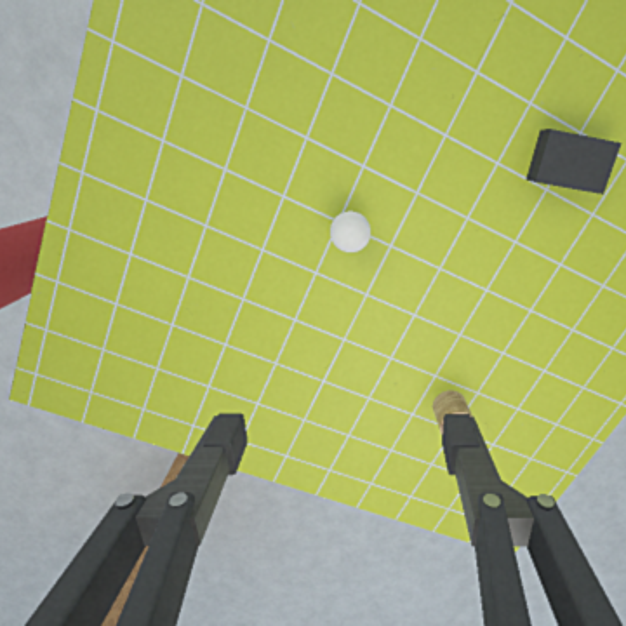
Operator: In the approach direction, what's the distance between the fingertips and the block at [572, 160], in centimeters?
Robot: about 26.4 cm
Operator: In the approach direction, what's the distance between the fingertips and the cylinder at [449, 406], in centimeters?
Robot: about 24.0 cm
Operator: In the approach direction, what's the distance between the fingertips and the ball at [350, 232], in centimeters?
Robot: about 23.5 cm
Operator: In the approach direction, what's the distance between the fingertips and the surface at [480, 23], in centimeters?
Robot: about 28.6 cm
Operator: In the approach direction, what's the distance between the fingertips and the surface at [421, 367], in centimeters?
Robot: about 26.7 cm
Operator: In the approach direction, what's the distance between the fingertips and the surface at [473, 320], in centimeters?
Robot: about 27.3 cm
